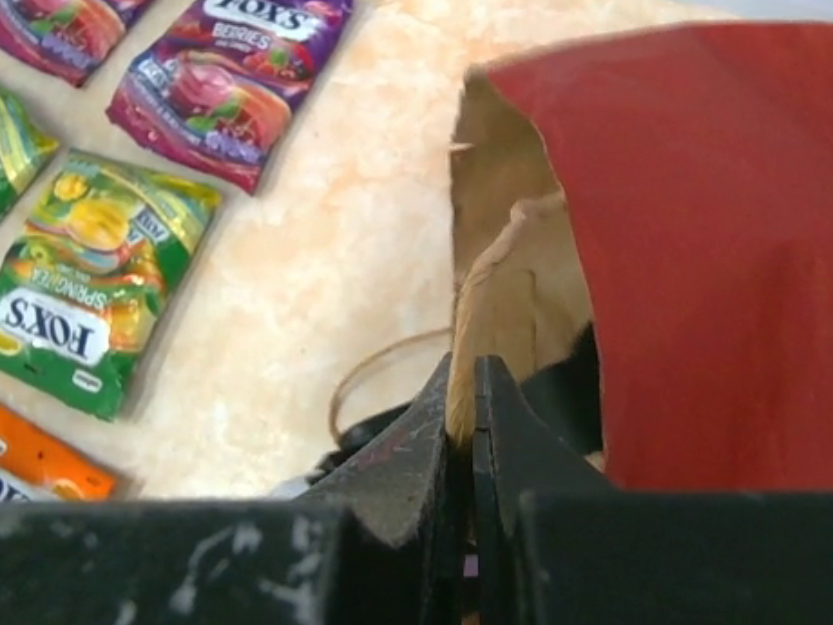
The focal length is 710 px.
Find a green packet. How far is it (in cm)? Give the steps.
Position in the image: (96, 263)
Edge pixels: (36, 386), (142, 169)
Size in the image = sqrt((142 - 36)**2 + (386 - 169)**2) = 242 px
True size ~ 16.1 cm
Distance from the camera = focal length * true size / size in the image = 710 * 16.1 / 242 = 47.2 cm
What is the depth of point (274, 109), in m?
0.502
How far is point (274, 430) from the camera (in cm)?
44.6
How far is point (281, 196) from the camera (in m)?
0.500
